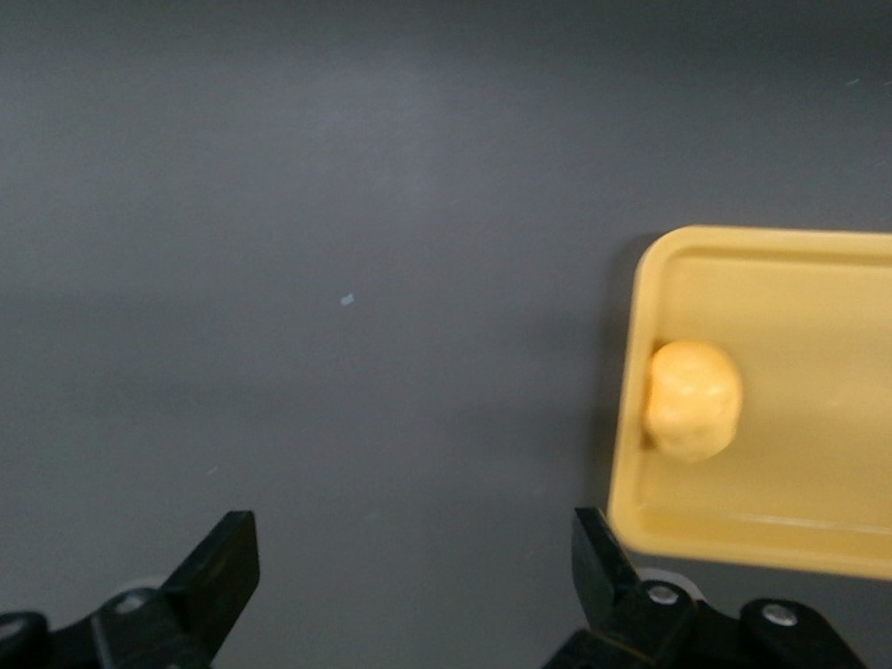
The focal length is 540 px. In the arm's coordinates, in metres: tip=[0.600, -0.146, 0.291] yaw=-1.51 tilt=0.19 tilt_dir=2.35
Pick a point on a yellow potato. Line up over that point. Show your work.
Yellow potato: pixel (694, 400)
Going straight down, the gripper lands at: (487, 342)
Error right in the picture ≈ 0.151 m
Error up in the picture ≈ -0.028 m
Picture right, in the arm's axes = (cos(yaw), sin(yaw)) = (cos(-1.51), sin(-1.51)) = (0.061, -0.998)
Picture up, in the arm's axes = (-sin(yaw), cos(yaw)) = (0.998, 0.061)
Move = error right × picture right + error up × picture up = 0.151 × (0.061, -0.998) + (-0.028) × (0.998, 0.061) = (-0.019, -0.152) m
Target = tip + move = (0.600, -0.146) + (-0.019, -0.152) = (0.581, -0.298) m
Distance to move = √((-0.019)² + (-0.152)²) = 0.153 m
Lined up already (within 0.02 m)? 0.153 ≥ 0.02, so no
